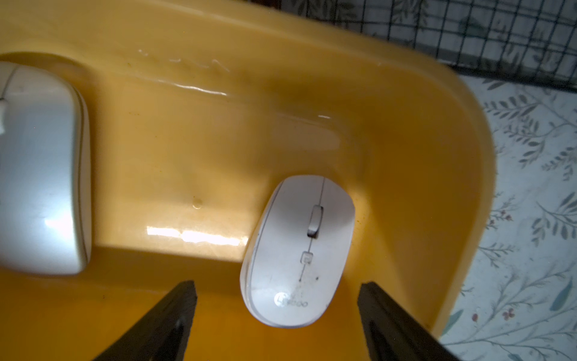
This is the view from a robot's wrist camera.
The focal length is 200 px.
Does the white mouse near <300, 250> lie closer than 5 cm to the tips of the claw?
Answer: Yes.
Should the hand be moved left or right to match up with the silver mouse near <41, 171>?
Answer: Left.
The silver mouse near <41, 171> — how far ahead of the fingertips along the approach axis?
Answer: 2.2 cm.
